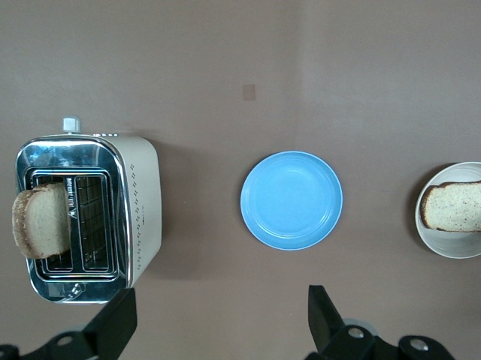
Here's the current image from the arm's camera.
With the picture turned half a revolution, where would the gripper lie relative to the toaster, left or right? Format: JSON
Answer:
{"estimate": "left"}
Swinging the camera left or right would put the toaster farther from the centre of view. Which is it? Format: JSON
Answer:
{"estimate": "right"}
